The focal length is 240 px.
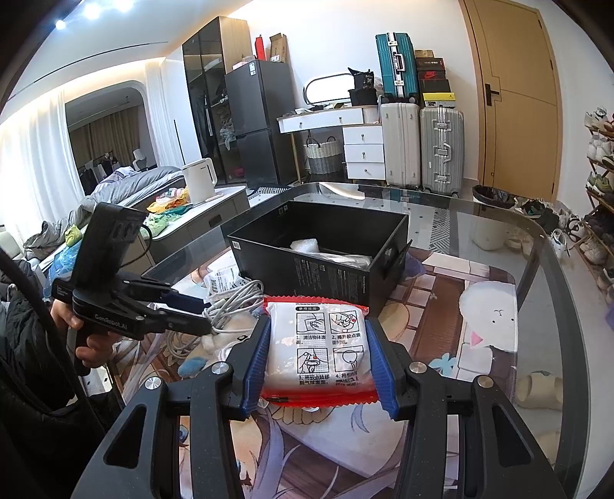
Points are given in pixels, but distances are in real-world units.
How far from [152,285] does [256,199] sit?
7.026 ft

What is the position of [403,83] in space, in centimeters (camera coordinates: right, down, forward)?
(64.6, -139.2, 130.8)

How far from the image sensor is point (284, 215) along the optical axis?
33.8 centimetres

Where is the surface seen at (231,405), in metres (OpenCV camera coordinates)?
(-0.029, 0.047, 0.065)

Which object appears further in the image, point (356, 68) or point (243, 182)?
point (243, 182)

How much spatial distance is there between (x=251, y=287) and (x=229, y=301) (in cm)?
2.9

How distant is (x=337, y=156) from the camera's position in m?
2.046

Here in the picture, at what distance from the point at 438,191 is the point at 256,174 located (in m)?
1.877

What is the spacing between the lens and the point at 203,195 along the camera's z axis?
43.56 inches

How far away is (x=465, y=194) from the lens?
1.662 m

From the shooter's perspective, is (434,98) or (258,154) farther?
(258,154)

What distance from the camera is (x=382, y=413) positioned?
0.489ft

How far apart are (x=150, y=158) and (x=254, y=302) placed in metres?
4.539

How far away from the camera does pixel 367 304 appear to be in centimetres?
19.4

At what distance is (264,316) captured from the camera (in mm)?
117

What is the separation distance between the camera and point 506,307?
205 millimetres

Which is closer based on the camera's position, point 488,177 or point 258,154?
point 488,177

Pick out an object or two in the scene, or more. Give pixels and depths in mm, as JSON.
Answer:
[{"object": "red-edged packet", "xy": [318, 351], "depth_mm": 103}]
